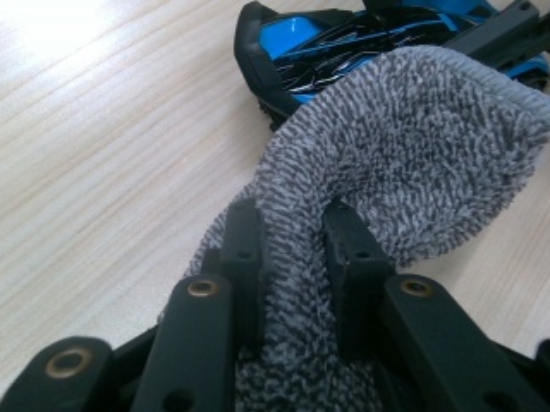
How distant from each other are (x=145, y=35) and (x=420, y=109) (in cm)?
15.1

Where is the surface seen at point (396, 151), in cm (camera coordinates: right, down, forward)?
(2.8, -1.3, 8.8)

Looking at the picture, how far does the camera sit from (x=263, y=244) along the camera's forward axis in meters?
0.074

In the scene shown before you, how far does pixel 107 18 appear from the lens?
0.185m

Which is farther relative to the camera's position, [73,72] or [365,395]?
[73,72]

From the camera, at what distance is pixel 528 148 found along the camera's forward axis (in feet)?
0.263

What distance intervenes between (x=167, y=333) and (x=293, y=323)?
0.024 m

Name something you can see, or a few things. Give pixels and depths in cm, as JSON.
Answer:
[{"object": "grey cloth", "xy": [404, 146], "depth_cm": 8.8}]

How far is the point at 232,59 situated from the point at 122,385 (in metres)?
0.160

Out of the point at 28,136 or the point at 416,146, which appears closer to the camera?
the point at 416,146

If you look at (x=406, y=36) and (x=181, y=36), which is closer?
(x=406, y=36)

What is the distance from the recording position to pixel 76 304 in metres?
0.126

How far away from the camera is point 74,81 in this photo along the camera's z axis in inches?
6.54

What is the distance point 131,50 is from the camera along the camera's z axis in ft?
0.583

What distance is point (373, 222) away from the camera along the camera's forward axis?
0.088 meters

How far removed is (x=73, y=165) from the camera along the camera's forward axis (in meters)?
0.148

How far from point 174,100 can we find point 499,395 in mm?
159

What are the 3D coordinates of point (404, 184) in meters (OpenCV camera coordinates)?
(0.030, -0.005, 0.089)
